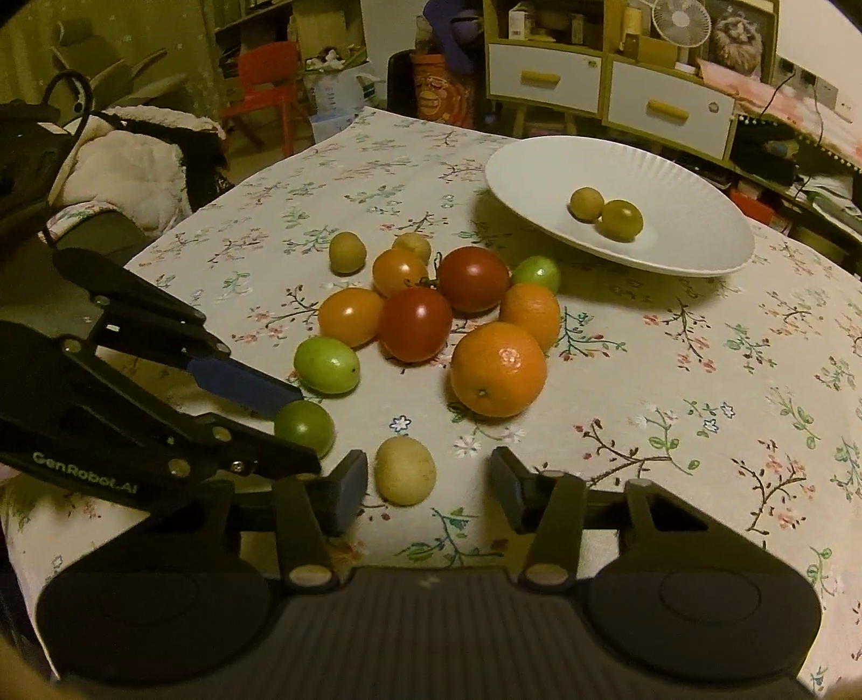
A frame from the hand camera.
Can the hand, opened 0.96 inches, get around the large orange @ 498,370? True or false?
false
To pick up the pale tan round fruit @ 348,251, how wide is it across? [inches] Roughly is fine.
1
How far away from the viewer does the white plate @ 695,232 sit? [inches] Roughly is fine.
10
